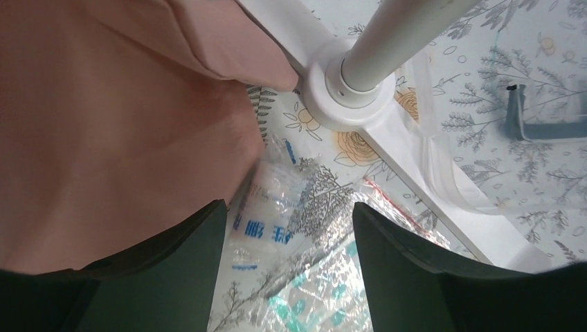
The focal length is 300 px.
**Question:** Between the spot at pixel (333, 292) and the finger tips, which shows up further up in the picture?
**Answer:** the finger tips

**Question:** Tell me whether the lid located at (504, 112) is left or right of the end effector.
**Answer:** right

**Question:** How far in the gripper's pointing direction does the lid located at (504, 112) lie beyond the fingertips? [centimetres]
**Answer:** 9.6

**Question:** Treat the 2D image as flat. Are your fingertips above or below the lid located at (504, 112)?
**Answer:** below

